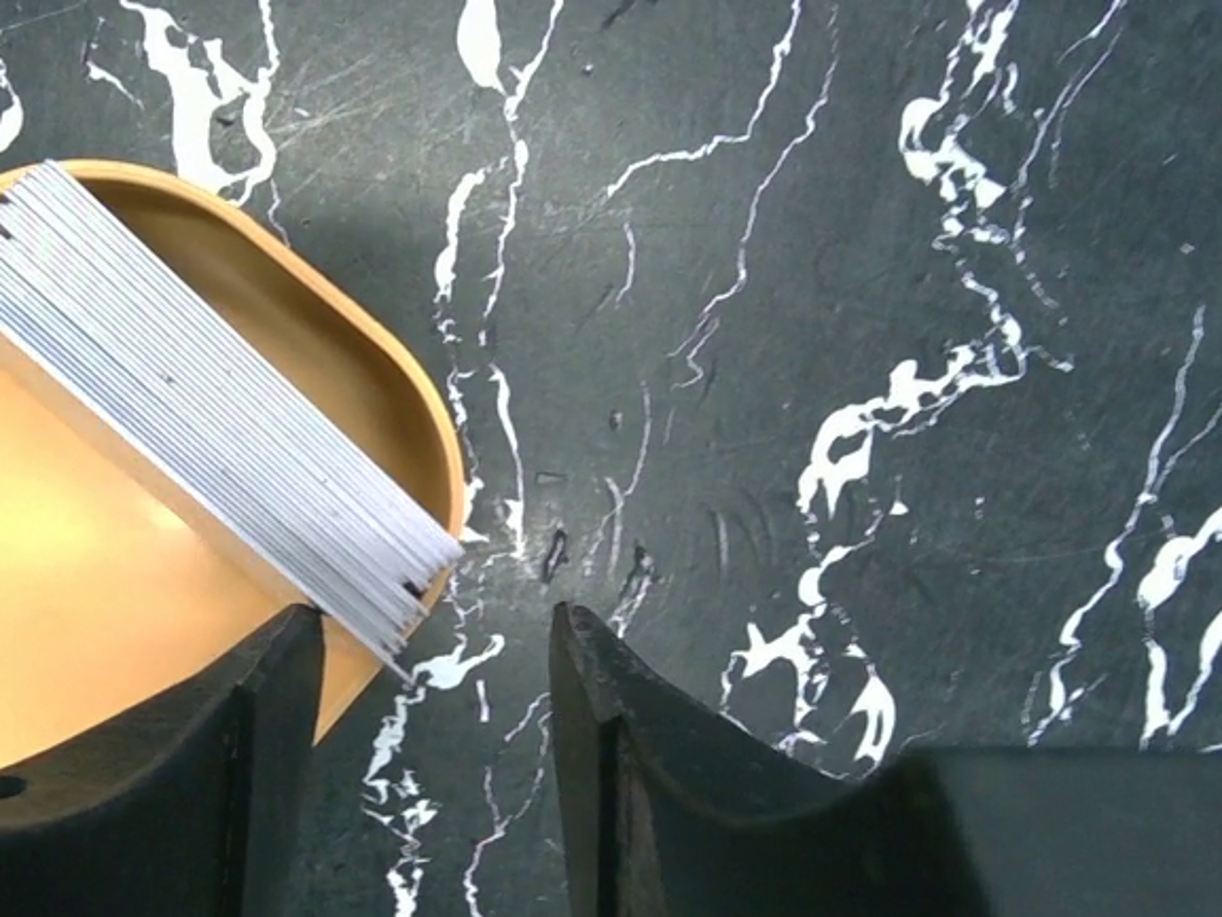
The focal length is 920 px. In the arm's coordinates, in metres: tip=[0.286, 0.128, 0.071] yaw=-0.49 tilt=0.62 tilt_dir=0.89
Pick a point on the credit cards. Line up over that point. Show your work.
Credit cards: pixel (214, 403)
Where the gripper would land: (427, 616)
Error right in the image ≈ -0.032 m
Error up in the image ≈ 0.035 m
Image right, in the arm's axes = (cos(yaw), sin(yaw)) = (cos(-0.49), sin(-0.49)) = (0.882, -0.471)
Image up, in the arm's axes = (-sin(yaw), cos(yaw)) = (0.471, 0.882)
Move = error right * image right + error up * image up = -0.032 * (0.882, -0.471) + 0.035 * (0.471, 0.882) = (-0.012, 0.046) m
Goal = tip + move = (0.286, 0.128) + (-0.012, 0.046) = (0.274, 0.174) m
Length of the move = sqrt((-0.012)^2 + 0.046^2) = 0.048 m
Lined up before moving (within 0.02 m)? 0.048 >= 0.02, so no
